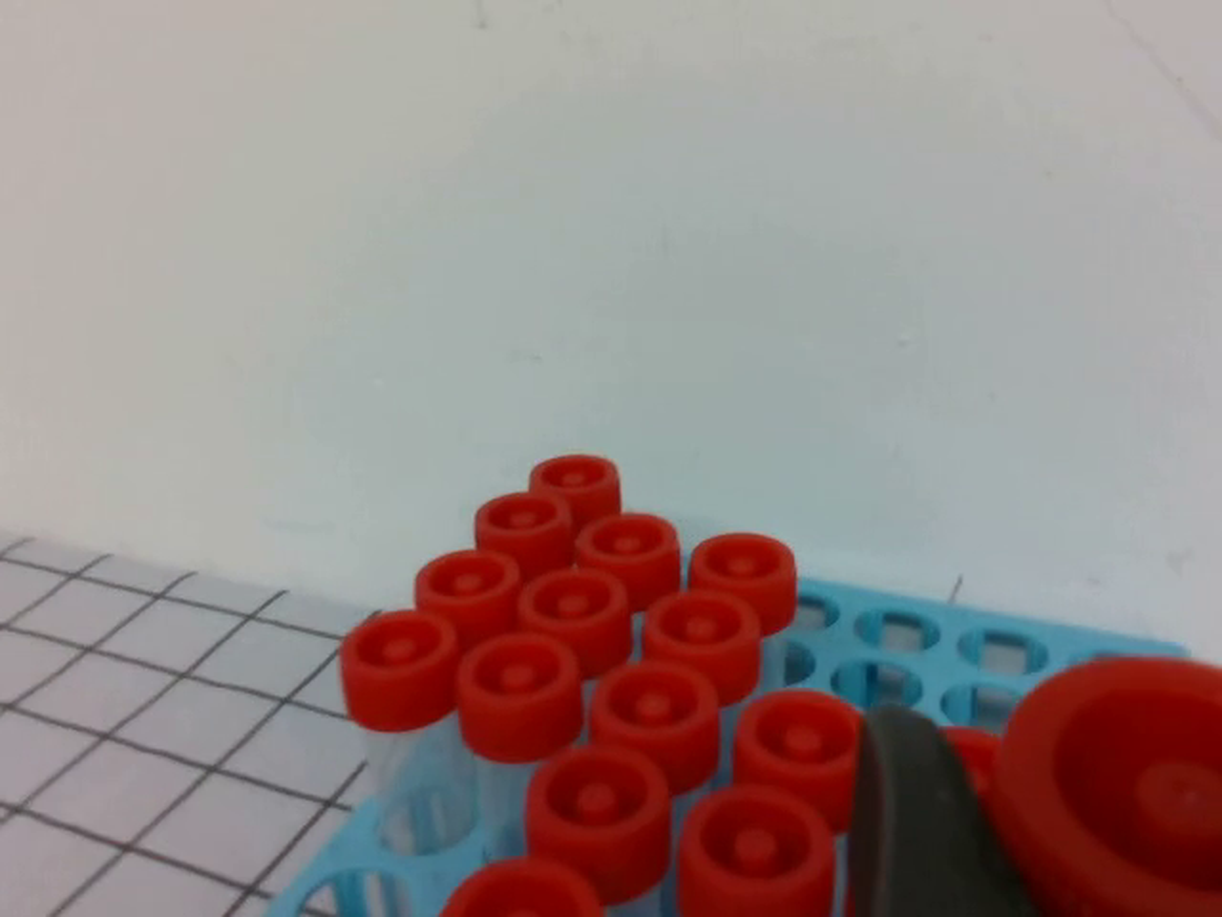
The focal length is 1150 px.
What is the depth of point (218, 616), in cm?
46.8
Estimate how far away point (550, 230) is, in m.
0.376
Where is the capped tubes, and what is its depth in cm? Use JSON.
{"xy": [631, 707], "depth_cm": 25.2}
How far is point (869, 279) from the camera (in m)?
0.343
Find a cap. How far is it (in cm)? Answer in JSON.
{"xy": [1127, 784], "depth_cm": 11.3}
